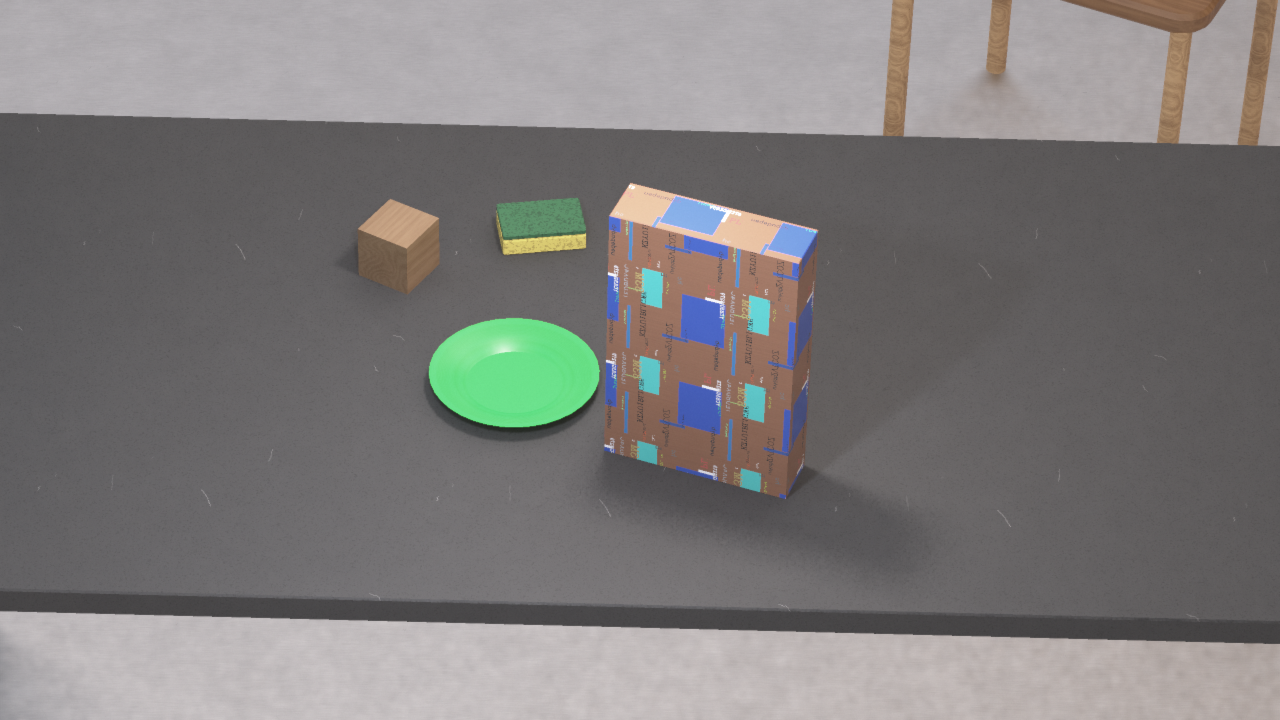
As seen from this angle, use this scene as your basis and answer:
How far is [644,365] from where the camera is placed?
4.156 meters

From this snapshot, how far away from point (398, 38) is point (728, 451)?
6.726 feet

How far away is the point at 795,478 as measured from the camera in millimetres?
4212

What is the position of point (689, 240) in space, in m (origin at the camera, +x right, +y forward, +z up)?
(0.047, 4.040, 0.113)

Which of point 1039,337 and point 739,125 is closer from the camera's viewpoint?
point 1039,337

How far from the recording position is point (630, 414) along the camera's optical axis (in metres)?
4.202

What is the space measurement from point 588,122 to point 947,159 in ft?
4.595

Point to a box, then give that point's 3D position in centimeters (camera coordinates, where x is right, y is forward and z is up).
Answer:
(709,339), at (6.7, 410.5, 2.0)

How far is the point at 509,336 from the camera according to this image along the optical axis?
4363mm

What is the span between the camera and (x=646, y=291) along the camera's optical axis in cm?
409.8

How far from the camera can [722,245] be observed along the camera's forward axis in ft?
13.217

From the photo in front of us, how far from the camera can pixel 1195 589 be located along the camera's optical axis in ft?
13.475

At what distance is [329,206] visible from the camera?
454.2cm

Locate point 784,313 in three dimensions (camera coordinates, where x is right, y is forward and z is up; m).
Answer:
(0.137, 4.051, 0.044)

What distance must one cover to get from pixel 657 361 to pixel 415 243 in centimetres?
37.7

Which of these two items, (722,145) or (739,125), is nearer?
(722,145)

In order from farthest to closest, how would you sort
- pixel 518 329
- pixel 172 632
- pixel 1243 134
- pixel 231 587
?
pixel 1243 134 > pixel 172 632 > pixel 518 329 > pixel 231 587

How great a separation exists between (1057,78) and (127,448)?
2.196 m

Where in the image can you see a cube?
[398, 246]
